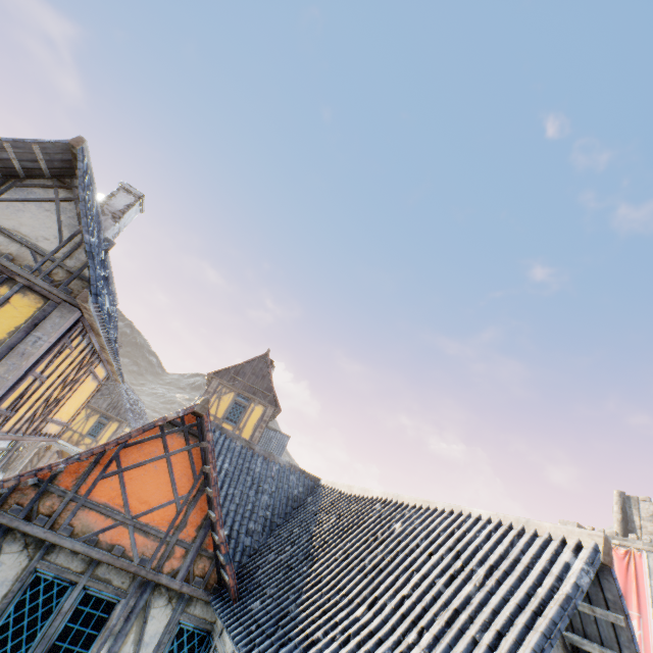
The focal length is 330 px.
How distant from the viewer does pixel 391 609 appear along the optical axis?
13.9ft

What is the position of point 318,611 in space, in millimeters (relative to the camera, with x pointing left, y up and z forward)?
(111, -4125, 4723)

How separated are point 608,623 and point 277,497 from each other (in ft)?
23.0

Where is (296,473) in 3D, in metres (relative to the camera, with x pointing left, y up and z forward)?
(0.93, -4.55, 10.08)

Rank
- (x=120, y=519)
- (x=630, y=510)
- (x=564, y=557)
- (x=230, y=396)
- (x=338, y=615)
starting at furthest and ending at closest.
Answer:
(x=630, y=510)
(x=230, y=396)
(x=120, y=519)
(x=338, y=615)
(x=564, y=557)

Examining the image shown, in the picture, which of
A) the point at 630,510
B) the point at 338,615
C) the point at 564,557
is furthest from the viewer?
the point at 630,510

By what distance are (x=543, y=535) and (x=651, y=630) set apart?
3371 cm

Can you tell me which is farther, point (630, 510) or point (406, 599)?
point (630, 510)

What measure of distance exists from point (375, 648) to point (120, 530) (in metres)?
4.78

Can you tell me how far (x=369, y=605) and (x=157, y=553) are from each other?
13.2 ft

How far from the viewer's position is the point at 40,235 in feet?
24.2

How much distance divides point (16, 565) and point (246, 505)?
423cm

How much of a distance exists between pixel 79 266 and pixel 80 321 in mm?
1275

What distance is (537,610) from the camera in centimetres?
346

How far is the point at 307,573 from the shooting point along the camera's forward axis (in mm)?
5801

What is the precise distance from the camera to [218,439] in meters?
9.25

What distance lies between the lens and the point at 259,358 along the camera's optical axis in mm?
21219

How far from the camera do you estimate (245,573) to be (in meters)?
6.64

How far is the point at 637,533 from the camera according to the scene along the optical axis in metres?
30.8

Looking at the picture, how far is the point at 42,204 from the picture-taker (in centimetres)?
760

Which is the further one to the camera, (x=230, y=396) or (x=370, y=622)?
(x=230, y=396)

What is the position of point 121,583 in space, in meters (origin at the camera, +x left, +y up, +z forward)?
(3.81, -4.78, 6.09)

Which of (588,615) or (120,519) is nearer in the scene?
(588,615)
